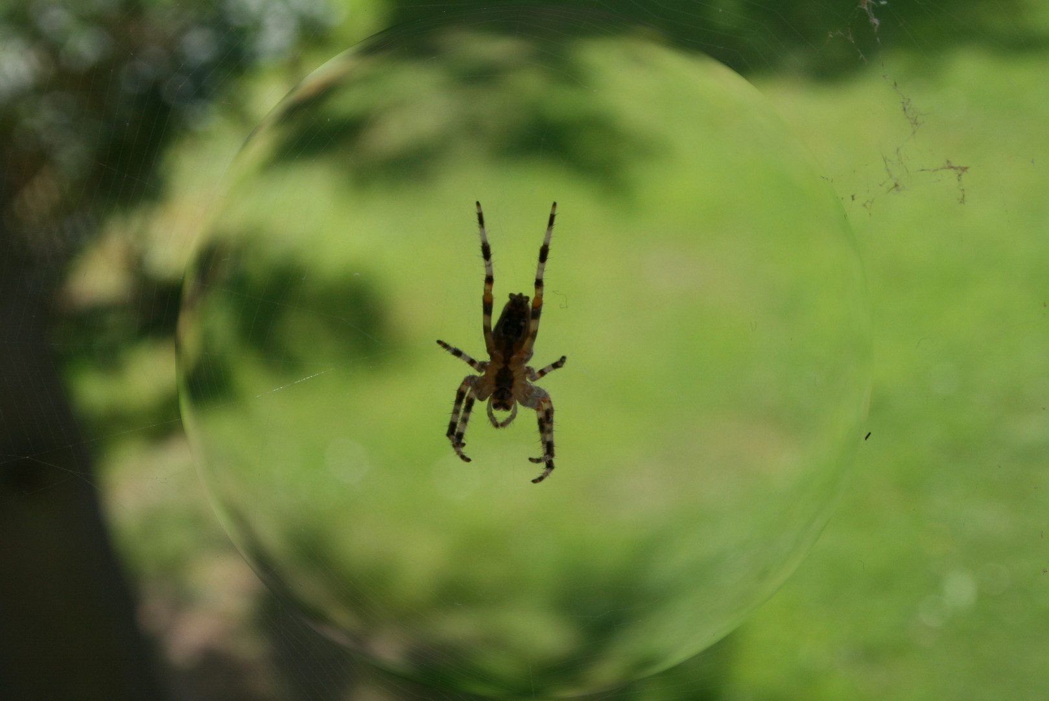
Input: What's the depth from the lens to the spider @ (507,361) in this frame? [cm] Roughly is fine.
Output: Estimated at 10 centimeters.
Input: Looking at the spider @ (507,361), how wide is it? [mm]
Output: I'd estimate 13 millimeters.
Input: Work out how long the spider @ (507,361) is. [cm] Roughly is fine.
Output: Probably 3 centimeters.
